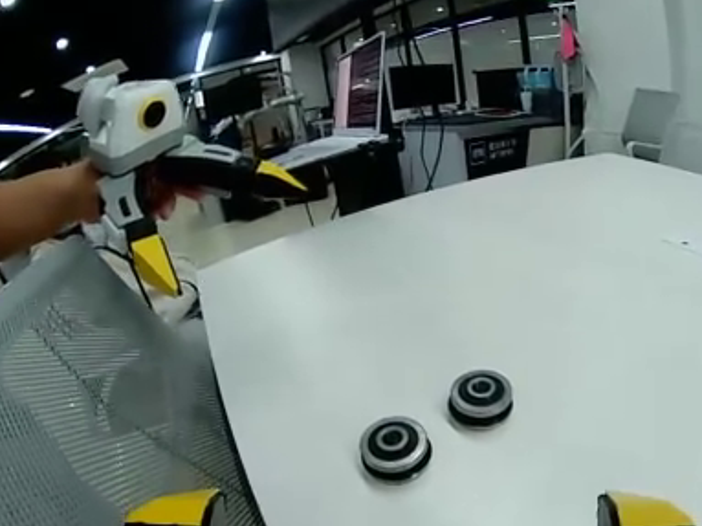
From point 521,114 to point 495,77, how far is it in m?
0.933

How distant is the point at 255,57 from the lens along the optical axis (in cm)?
456.3

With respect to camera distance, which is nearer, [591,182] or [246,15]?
[591,182]

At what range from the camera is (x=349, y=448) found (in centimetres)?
23.5

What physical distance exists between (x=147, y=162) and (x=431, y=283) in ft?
1.019

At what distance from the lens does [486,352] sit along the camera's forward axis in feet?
0.962

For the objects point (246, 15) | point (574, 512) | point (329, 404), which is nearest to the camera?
point (574, 512)

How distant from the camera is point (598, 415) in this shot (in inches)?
8.09

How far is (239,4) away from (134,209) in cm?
445.0

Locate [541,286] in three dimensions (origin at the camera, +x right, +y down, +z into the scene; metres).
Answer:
(0.197, 0.021, 0.369)

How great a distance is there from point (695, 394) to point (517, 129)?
221.4 cm

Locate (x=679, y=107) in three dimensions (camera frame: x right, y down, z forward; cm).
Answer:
(185.8, -102.5, 154.8)

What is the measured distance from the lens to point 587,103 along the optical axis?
6.955 feet

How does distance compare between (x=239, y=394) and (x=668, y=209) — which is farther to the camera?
(x=668, y=209)

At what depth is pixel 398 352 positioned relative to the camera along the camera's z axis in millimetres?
319

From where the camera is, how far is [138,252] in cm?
24.7

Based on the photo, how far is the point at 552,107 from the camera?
2.280 meters

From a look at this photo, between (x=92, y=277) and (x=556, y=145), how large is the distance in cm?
268.9

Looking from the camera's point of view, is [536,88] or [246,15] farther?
[246,15]

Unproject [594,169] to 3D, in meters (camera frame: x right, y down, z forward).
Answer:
(0.585, -0.251, 0.803)

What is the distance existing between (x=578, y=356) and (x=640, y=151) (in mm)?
1984

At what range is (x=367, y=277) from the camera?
46.0cm

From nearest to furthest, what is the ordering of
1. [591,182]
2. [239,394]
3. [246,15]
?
1. [239,394]
2. [591,182]
3. [246,15]
